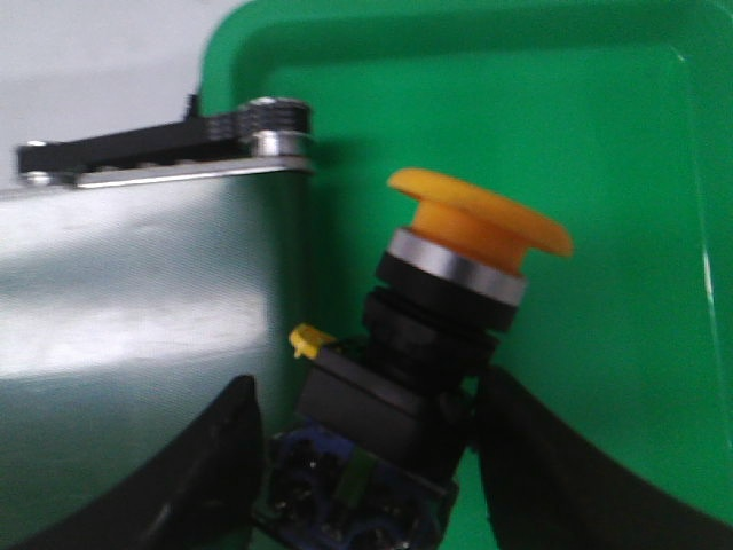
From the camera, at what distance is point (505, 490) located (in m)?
0.095

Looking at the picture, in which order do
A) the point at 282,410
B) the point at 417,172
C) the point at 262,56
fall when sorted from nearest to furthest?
the point at 417,172
the point at 282,410
the point at 262,56

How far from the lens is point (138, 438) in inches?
7.70

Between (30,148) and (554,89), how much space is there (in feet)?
0.779

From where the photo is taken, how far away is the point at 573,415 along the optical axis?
26.3 cm

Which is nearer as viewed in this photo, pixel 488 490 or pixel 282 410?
pixel 488 490

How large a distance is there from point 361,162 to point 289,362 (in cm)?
11.4

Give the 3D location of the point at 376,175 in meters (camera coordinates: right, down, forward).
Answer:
(0.007, -0.042, 0.274)

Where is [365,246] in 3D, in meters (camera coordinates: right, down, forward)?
(0.001, -0.007, 0.268)

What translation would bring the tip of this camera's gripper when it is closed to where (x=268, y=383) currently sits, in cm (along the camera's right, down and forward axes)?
(-3.6, 1.1, 8.4)

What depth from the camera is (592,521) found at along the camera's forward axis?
0.065m

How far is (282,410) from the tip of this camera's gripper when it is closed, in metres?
0.091

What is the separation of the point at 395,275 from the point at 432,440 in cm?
3.1

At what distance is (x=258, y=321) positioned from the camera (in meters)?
0.202

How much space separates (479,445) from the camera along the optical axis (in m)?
0.110

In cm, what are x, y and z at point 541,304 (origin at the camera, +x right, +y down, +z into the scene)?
(8.5, 2.0, 27.1)

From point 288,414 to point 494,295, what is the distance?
0.118m

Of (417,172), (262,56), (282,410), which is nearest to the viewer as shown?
(417,172)

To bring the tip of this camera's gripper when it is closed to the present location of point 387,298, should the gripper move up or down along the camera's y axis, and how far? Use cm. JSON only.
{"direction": "up", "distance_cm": 2.5}

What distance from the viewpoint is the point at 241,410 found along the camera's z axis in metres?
0.097

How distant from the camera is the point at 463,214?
0.107 meters

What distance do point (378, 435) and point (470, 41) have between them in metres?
0.228

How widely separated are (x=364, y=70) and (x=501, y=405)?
8.58 inches

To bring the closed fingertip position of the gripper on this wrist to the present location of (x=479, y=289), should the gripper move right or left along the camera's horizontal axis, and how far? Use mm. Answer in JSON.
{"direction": "right", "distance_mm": 18}

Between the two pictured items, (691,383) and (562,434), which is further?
(691,383)

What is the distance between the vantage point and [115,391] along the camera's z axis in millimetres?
196
